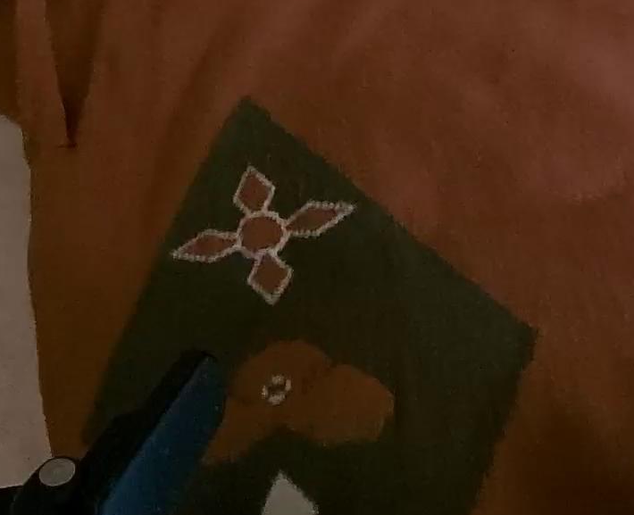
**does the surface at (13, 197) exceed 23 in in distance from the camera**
Nope

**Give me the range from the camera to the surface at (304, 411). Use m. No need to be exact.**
~0.18 m

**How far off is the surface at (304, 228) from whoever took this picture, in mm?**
~214 mm

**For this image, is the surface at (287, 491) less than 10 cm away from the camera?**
Nope

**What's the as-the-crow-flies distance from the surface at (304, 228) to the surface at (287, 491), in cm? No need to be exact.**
~10 cm

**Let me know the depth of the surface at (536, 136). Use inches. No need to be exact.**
~8 in

